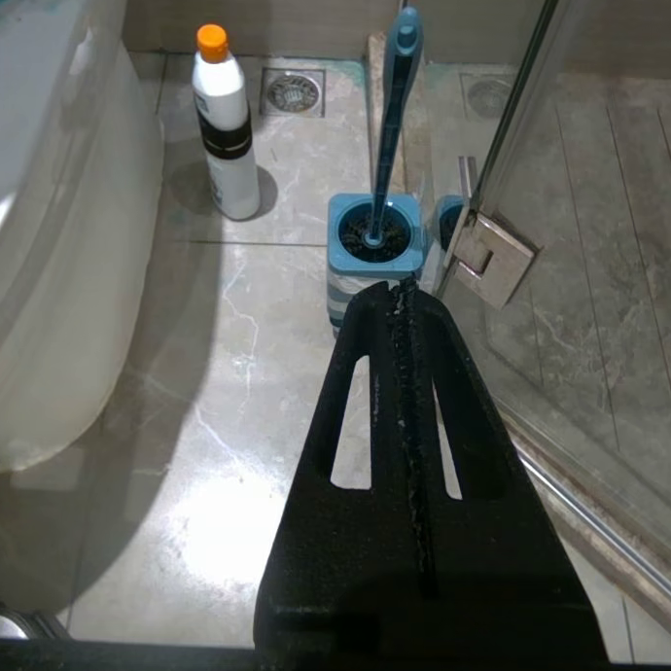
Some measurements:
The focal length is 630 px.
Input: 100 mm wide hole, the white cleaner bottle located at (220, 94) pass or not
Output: yep
